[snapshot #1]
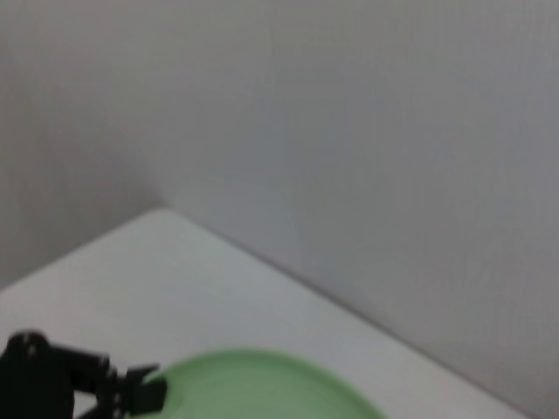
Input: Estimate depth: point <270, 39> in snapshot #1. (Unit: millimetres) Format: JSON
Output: {"value_mm": 447}
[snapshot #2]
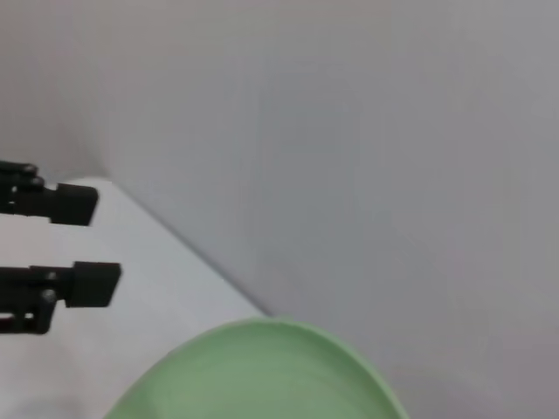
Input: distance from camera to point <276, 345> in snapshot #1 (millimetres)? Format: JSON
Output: {"value_mm": 537}
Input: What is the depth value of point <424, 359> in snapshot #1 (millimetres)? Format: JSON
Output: {"value_mm": 528}
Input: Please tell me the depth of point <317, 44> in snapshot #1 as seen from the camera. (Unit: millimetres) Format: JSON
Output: {"value_mm": 420}
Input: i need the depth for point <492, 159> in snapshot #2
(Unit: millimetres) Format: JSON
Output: {"value_mm": 344}
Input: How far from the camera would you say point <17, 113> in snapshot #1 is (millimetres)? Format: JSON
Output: {"value_mm": 810}
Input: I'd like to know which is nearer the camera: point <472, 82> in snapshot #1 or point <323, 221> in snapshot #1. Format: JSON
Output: {"value": "point <472, 82> in snapshot #1"}
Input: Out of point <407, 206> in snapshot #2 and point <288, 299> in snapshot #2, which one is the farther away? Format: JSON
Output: {"value": "point <288, 299> in snapshot #2"}
